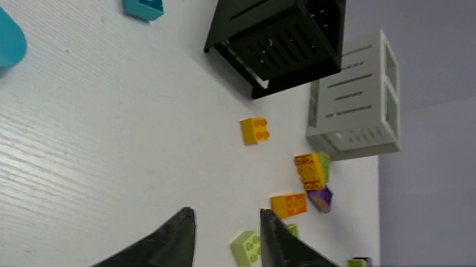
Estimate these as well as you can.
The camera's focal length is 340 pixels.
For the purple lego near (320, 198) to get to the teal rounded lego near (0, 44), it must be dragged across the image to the left.
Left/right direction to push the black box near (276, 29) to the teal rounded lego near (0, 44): left.
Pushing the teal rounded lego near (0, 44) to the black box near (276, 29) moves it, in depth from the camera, farther
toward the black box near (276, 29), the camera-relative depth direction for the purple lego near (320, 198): closer
